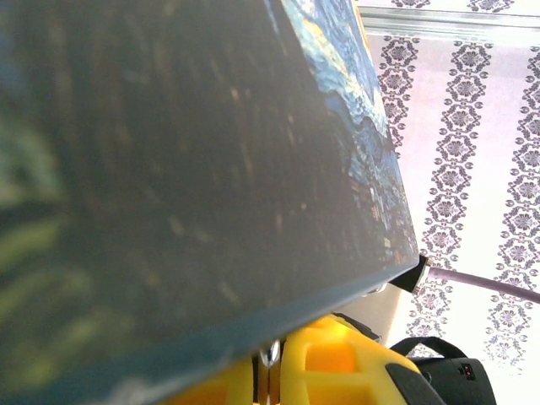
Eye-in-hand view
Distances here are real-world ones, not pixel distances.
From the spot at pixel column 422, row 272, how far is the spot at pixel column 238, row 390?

About 164 millimetres

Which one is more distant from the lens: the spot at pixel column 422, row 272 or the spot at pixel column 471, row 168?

The spot at pixel column 471, row 168

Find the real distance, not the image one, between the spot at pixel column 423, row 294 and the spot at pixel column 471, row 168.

About 258 millimetres

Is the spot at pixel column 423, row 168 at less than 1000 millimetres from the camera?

Yes

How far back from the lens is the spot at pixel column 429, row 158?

About 644 millimetres

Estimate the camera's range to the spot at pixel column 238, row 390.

About 56 millimetres

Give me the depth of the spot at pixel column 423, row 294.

About 628 millimetres

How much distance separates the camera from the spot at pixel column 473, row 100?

About 636 millimetres

